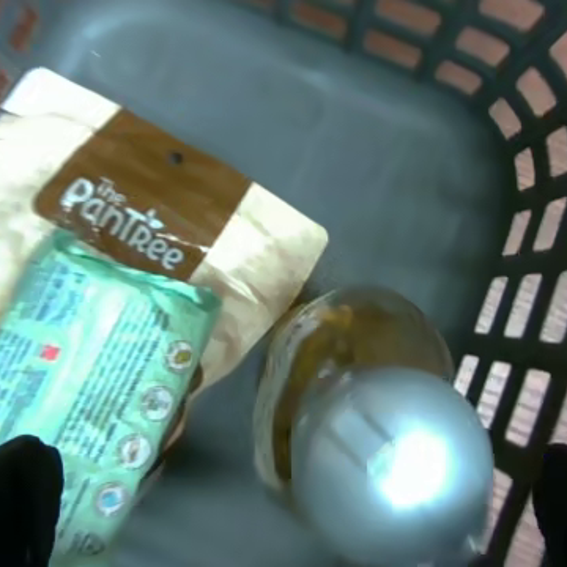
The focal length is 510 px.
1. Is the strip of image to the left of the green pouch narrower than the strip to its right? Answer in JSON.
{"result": "yes"}
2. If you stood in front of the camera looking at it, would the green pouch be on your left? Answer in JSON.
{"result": "no"}
